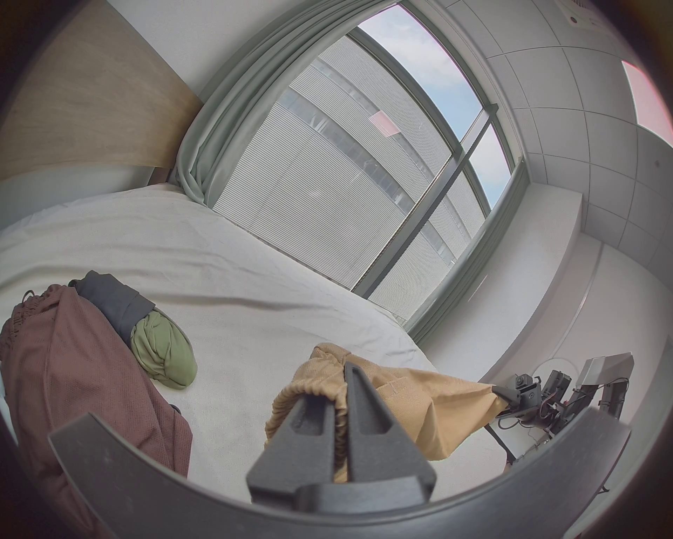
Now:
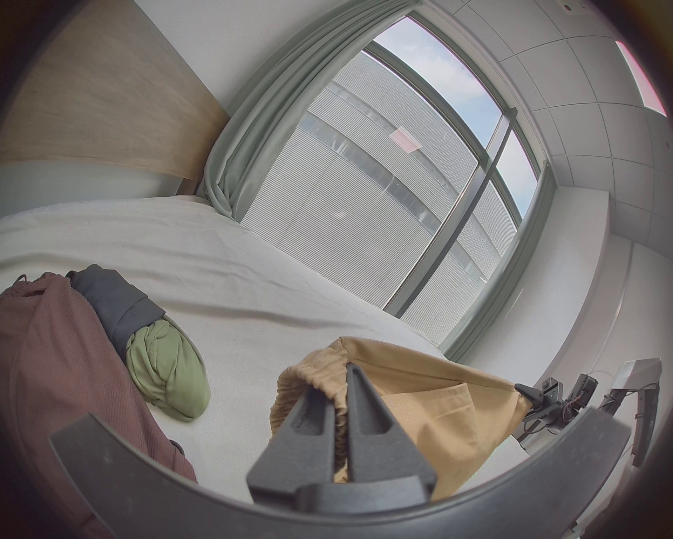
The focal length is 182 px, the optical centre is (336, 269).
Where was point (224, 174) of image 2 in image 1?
[196, 162]
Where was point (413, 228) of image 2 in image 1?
[387, 209]
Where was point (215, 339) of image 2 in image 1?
[197, 323]
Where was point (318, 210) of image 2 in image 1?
[291, 192]
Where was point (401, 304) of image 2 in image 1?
[371, 282]
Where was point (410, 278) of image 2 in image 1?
[381, 258]
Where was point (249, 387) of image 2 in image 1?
[227, 360]
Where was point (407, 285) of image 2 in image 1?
[377, 265]
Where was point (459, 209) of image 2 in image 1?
[431, 193]
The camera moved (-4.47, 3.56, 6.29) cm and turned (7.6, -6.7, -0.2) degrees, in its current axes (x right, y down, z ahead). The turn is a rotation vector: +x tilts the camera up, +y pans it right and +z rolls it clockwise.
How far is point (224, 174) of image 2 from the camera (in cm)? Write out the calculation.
Match in image 1: (196, 162)
Lens distortion: too large to triangulate
Estimated depth: about 79.4 cm
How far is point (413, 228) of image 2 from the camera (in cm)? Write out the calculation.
Match in image 1: (387, 209)
Lens distortion: small
Without the rotation = (387, 209) rotated by (-7.6, 6.7, 0.2) degrees = (409, 233)
Disparity in y = 233 - 228 = 5 px, too small to triangulate
Estimated depth: about 132.1 cm
